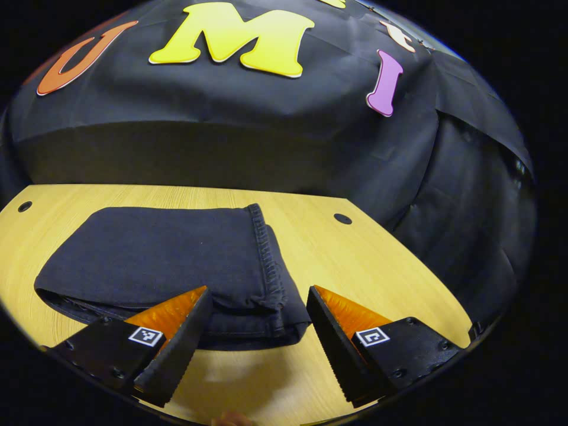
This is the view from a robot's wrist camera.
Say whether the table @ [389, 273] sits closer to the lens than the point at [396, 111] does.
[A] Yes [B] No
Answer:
A
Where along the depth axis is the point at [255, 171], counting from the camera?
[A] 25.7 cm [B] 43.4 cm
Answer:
B
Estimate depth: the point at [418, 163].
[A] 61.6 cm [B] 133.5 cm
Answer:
A
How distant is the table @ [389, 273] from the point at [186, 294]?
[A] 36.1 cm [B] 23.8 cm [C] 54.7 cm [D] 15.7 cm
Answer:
A
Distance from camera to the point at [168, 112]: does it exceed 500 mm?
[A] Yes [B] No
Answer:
B
